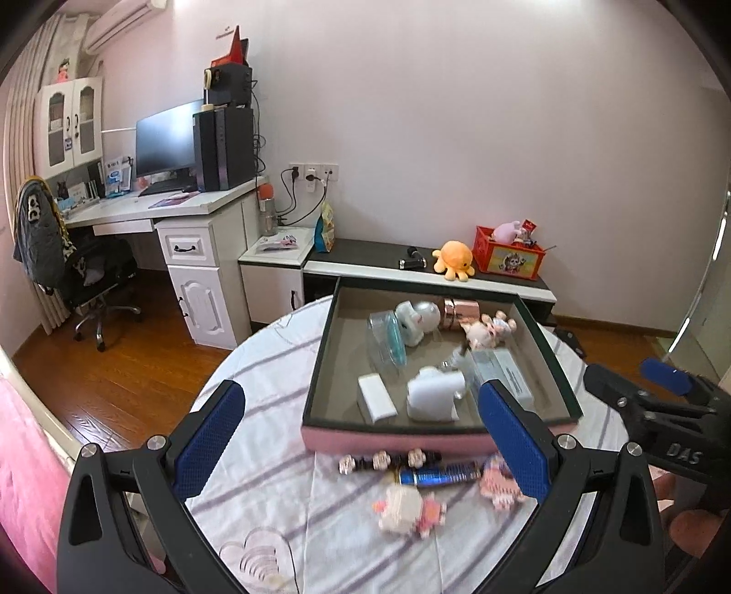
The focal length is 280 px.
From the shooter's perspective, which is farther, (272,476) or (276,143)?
(276,143)

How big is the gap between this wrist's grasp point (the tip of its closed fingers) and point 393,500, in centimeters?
13.8

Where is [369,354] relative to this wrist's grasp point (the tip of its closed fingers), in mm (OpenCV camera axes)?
(13, 31, 206)

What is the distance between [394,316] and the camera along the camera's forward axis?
32.2 cm

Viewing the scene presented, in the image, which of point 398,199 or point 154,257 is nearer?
point 398,199

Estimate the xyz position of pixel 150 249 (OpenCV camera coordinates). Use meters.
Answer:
(-1.509, -0.369, 1.611)

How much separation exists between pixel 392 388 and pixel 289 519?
0.181 m

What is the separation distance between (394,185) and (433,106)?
0.444 metres

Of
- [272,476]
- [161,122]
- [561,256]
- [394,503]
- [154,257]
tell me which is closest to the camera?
[394,503]

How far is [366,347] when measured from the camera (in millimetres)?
355

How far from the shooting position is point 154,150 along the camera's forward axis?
1.062 metres

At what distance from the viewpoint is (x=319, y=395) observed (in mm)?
262

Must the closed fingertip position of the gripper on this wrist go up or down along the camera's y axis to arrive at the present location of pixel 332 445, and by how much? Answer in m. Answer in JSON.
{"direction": "down", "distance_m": 0.093}

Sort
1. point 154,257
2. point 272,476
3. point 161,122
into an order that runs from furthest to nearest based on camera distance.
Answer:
point 154,257 → point 161,122 → point 272,476

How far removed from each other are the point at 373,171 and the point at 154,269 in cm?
171.4

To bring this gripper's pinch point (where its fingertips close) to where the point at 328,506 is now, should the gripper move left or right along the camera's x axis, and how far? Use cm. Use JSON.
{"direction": "left", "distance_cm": 2.6}

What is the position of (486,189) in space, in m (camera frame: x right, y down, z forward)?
(0.633, -0.550, 1.220)

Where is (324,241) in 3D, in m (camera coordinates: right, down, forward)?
(-0.159, -0.267, 1.260)

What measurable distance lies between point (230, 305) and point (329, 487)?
3.549ft

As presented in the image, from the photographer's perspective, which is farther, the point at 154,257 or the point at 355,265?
the point at 154,257

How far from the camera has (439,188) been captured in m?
1.253

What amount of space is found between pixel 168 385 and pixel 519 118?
2.085m

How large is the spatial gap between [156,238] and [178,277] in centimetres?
87.5

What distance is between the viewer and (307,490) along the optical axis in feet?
0.663

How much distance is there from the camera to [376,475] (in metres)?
0.218

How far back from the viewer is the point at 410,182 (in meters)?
1.256

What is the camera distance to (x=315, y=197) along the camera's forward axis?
4.368 ft
